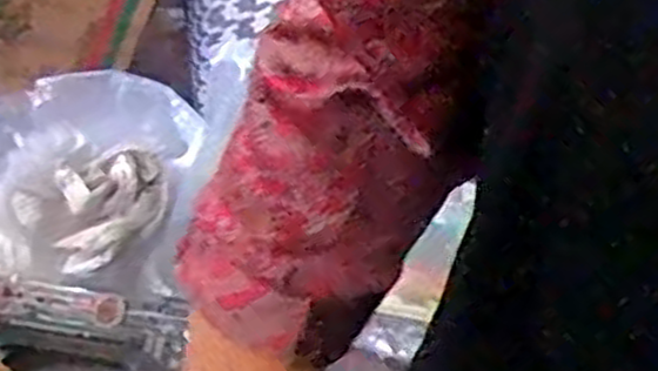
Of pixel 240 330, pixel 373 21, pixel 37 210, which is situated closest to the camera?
pixel 373 21

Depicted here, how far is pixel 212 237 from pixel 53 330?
0.257m

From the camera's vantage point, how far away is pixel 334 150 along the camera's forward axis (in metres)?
0.288

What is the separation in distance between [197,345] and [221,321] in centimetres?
1.5

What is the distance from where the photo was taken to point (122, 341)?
53.9cm

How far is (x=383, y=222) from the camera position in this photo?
0.314m

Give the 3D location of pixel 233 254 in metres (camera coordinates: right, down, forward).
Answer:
(-0.033, 0.024, 0.312)

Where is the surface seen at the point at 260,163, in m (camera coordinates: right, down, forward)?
(-0.023, -0.007, 0.299)

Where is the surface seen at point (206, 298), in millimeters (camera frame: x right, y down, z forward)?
(-44, 41, 326)

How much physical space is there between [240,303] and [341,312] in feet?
0.123

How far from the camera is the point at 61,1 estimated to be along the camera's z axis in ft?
1.706

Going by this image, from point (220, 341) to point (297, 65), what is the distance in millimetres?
104

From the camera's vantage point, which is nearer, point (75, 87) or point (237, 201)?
point (237, 201)

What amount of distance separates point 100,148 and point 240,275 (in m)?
0.300

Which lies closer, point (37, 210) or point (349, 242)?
point (349, 242)

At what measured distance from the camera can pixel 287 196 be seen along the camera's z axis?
296mm

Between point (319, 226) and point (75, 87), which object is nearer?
point (319, 226)

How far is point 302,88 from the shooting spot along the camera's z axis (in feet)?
0.936

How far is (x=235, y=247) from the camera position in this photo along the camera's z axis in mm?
310

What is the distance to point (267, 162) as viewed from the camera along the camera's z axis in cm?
29.7

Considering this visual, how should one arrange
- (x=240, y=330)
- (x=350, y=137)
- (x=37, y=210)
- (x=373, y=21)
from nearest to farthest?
(x=373, y=21)
(x=350, y=137)
(x=240, y=330)
(x=37, y=210)

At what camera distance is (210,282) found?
1.060ft
